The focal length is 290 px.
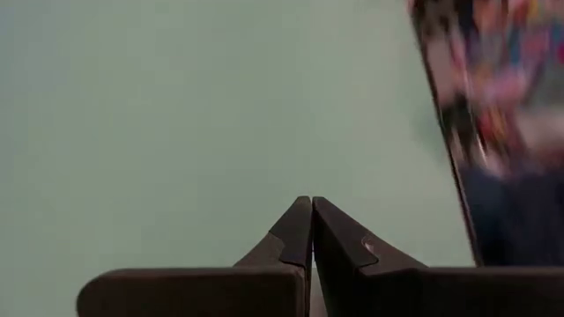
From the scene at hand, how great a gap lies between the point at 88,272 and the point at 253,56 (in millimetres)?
275

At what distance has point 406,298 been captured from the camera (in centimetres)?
3.9

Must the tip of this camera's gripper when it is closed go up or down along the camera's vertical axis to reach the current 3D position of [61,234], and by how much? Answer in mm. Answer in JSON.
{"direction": "down", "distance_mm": 33}

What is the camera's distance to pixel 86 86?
253 mm

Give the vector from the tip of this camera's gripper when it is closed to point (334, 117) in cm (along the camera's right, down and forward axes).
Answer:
(5.5, -7.5, 26.1)

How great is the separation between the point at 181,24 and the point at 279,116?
15.5cm

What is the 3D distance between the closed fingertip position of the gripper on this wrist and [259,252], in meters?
0.048

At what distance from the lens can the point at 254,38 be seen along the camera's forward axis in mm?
361

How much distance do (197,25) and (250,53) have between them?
6.9 centimetres

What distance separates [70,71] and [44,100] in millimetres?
36

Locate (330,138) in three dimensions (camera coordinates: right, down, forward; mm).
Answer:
(58, -28, 355)

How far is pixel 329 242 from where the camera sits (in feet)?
0.257

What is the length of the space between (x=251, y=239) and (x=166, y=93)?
165mm

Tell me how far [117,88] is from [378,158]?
0.307 m

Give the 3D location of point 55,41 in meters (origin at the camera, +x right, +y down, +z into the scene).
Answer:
(-0.208, -0.108, 0.256)

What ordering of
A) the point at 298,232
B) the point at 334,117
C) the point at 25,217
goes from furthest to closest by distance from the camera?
1. the point at 334,117
2. the point at 25,217
3. the point at 298,232

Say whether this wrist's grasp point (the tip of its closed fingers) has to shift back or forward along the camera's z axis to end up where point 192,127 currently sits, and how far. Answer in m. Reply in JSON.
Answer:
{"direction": "forward", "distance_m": 0.171}

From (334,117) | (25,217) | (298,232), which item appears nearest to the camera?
(298,232)

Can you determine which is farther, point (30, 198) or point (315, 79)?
point (315, 79)

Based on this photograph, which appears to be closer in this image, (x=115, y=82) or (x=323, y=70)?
(x=115, y=82)

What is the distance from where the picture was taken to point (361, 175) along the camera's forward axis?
13.79 inches

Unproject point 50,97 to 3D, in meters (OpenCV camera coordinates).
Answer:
(-0.196, -0.053, 0.237)

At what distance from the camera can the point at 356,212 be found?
12.72 inches

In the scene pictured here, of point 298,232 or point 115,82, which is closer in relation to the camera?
point 298,232

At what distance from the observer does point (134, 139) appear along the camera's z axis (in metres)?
0.250

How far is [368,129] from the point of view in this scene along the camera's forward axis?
15.29 inches

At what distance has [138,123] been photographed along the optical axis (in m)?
0.258
